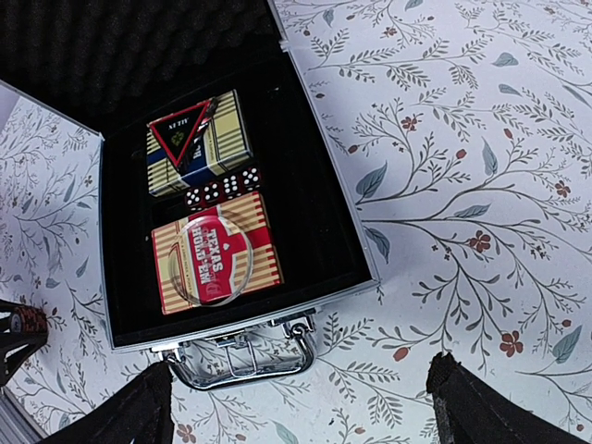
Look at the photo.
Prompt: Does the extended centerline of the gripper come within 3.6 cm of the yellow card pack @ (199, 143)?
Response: No.

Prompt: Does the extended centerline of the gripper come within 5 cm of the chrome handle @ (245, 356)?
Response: No.

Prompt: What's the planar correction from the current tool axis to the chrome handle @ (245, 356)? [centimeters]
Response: Left: 3.8 cm; down: 9.1 cm.

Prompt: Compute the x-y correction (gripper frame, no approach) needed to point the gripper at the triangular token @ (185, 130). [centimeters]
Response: Left: 8.8 cm; up: 5.3 cm.

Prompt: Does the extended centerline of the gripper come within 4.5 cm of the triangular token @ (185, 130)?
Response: No.

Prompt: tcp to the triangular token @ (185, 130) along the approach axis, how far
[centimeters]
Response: 17.6 cm.

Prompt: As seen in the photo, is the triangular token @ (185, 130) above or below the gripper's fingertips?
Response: Above.

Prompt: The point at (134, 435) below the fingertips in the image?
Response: Yes.

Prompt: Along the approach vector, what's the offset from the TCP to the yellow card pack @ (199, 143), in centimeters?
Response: 17.7 cm.

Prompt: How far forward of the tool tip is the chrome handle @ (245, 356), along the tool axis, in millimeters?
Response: 87 mm.

